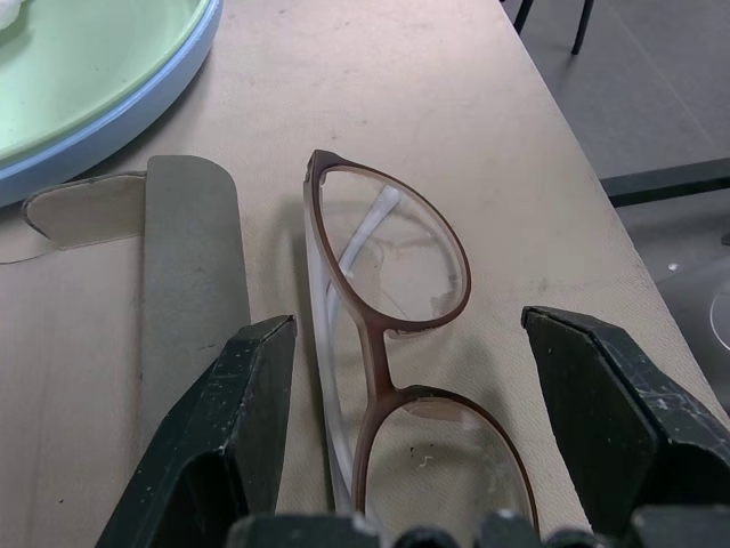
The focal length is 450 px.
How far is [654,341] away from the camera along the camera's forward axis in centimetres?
12.7

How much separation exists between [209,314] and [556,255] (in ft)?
0.342

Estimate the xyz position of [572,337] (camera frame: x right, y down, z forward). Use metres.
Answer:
(0.039, 0.012, 0.084)

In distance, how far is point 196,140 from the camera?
16.1 centimetres

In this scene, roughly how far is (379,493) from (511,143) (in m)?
0.125

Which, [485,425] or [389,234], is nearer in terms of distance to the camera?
[485,425]

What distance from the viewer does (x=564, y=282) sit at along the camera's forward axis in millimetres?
136

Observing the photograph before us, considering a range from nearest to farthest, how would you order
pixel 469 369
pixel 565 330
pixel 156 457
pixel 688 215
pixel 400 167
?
1. pixel 156 457
2. pixel 565 330
3. pixel 469 369
4. pixel 400 167
5. pixel 688 215

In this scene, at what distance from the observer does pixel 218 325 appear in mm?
101

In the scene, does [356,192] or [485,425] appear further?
[356,192]

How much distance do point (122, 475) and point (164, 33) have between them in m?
0.161

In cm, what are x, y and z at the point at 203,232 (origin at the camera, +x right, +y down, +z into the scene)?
(-4.1, -1.1, 11.3)

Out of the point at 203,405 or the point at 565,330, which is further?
the point at 565,330

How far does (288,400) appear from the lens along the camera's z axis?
9.7 cm

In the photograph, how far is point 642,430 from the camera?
0.063 m

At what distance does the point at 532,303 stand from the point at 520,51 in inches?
4.62

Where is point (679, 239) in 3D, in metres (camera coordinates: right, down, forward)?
(0.642, -0.076, 0.908)

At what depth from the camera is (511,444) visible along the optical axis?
0.364 feet

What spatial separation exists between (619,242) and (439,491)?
0.317 ft

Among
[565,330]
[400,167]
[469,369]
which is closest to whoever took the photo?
[565,330]

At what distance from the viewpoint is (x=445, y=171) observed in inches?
6.13

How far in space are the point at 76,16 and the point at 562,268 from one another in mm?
213

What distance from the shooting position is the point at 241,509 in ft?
0.208
